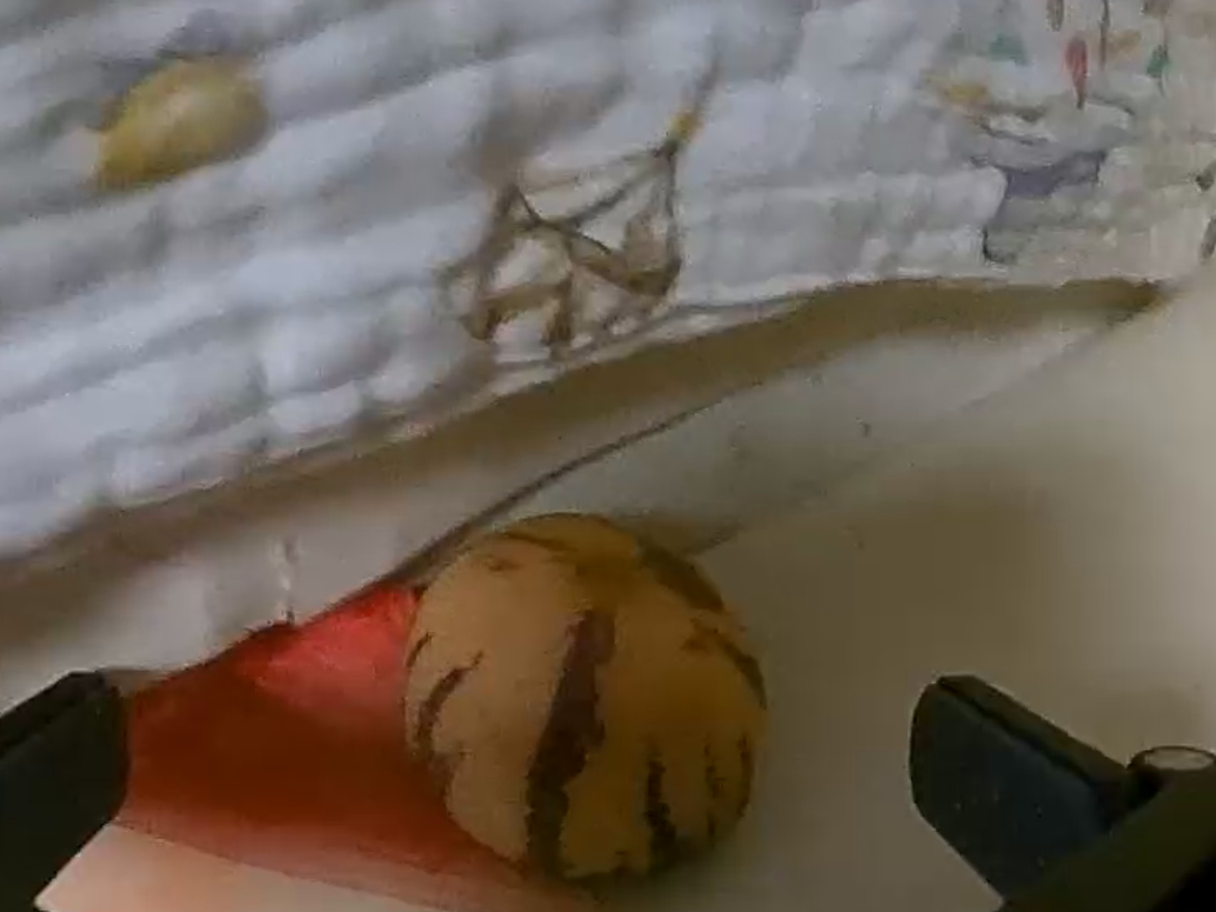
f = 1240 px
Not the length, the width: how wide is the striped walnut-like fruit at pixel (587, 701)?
48 mm.
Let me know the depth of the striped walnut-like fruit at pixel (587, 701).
149 mm.
